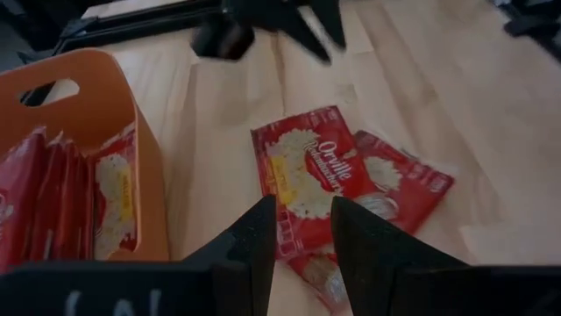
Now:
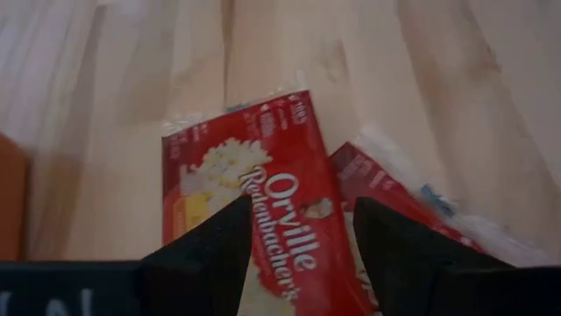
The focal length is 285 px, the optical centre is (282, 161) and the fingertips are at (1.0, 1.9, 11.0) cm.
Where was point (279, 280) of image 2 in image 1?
[332, 185]
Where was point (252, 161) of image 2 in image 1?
[309, 137]
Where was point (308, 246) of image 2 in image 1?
[345, 169]
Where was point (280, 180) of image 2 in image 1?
[327, 144]
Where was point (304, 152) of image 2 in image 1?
[338, 132]
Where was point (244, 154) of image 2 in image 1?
[303, 135]
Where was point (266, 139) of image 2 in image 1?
[315, 127]
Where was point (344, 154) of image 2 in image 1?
[359, 134]
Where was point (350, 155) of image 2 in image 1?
[362, 135]
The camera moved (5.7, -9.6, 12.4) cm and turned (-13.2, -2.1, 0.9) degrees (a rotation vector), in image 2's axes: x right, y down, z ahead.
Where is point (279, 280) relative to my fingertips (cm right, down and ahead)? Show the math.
Same point in image 1: (332, 185)
Lens distortion: small
Corrected for the turn = (332, 185) rotated by (13.2, 2.1, -0.9) degrees = (343, 118)
Disparity in y = 118 - 280 = -162 px
Pixels from centre = 118 - 161 = -43 px
Depth = (focal length × move down - pixels from centre × move ahead) / disparity = (285 × (-9.6) - (-43) × 12.4) / (-162) = (-2736 - (-533.2)) / (-162) = -2202.8 / (-162) = 13.6 cm
Right of the camera = (x - centre x) × depth / focal length = (279 - 282) × 13.6 / 285 = -0.1 cm
Down from the camera = (y - centre y) × depth / focal length = (280 - 161) × 13.6 / 285 = 5.7 cm
Offset = (right, down, depth) - fingertips = (-0.1, 5.7, 13.6) - (1.0, 1.9, 11.0) = (-1.1, 3.8, 2.6) cm
Between the fingers? no
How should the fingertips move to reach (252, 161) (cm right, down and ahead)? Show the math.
Same point in image 1: (309, 137)
Lens distortion: small
Corrected for the turn = (309, 137) rotated by (13.2, 2.1, -0.9) degrees = (320, 68)
Disparity in y = 68 - 161 = -93 px
Pixels from centre = 68 - 161 = -93 px
Depth = (focal length × move down - pixels from centre × move ahead) / disparity = (285 × (-9.6) - (-93) × 12.4) / (-93) = (-2736 - (-1153.2)) / (-93) = -1582.8 / (-93) = 17.0 cm
Right of the camera = (x - centre x) × depth / focal length = (252 - 282) × 17.0 / 285 = -1.8 cm
Down from the camera = (y - centre y) × depth / focal length = (161 - 161) × 17.0 / 285 = 0.0 cm
Offset = (right, down, depth) - fingertips = (-1.8, 0.0, 17.0) - (1.0, 1.9, 11.0) = (-2.8, -1.9, 6.0) cm
Between the fingers? no
